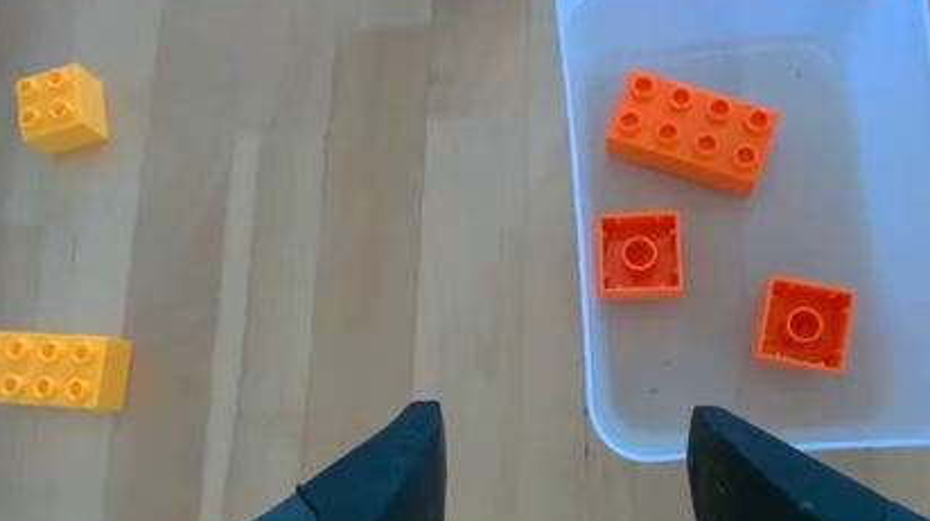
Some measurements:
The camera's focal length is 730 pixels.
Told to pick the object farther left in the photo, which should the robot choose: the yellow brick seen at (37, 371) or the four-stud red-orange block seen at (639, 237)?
The yellow brick.

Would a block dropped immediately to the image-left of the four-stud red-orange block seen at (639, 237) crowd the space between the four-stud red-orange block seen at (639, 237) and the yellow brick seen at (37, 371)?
Yes.

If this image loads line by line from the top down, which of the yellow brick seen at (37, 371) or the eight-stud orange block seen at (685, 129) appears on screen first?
The eight-stud orange block.

